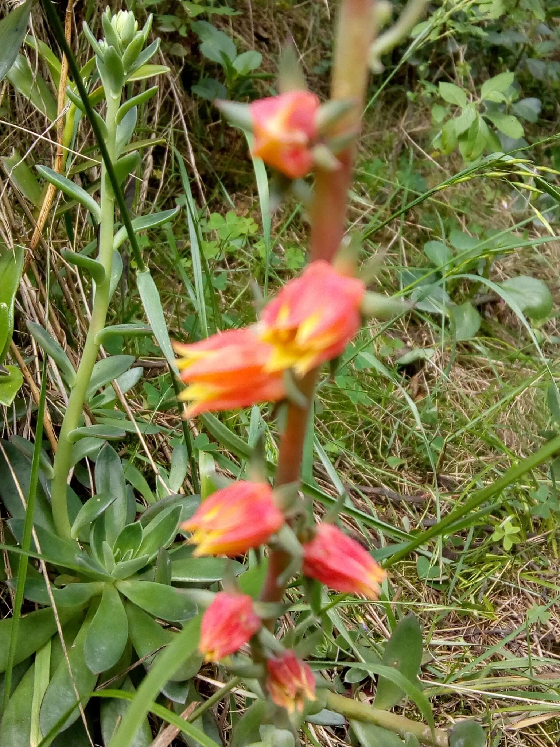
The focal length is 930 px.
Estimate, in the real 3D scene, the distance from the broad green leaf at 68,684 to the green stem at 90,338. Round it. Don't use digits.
Fourteen centimetres.

